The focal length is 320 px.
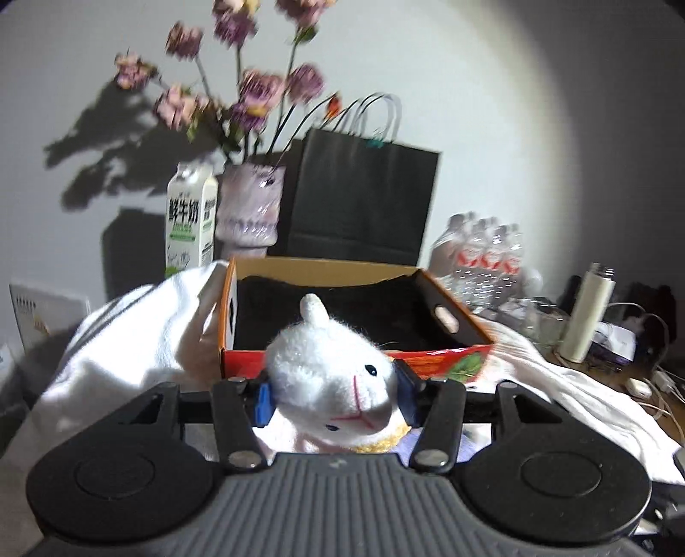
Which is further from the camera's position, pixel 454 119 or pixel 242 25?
pixel 454 119

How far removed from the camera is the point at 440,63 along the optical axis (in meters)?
0.550

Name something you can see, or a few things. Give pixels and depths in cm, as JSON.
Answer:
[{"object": "red cardboard box", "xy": [449, 362], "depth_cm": 34.6}, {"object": "white plush toy", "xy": [330, 377], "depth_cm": 12.0}]

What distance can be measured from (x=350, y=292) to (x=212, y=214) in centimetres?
28.2

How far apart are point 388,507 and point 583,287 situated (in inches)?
26.25

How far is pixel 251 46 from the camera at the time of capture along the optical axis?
514 millimetres

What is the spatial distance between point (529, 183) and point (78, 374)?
0.903 m

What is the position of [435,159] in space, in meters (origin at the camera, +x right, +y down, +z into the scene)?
(0.173, -0.230, 0.527)

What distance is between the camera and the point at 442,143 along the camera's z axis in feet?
2.024

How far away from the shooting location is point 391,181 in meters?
0.549

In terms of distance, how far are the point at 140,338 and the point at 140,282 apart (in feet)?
1.558

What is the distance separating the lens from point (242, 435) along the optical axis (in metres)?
0.068

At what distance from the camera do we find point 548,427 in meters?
0.061

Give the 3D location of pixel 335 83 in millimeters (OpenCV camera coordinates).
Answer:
(-10, -418, 562)

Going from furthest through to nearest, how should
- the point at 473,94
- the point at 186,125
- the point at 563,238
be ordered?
1. the point at 563,238
2. the point at 473,94
3. the point at 186,125

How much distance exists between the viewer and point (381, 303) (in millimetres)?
495

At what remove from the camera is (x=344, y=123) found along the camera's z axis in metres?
0.596

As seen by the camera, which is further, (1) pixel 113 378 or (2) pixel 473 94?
(2) pixel 473 94
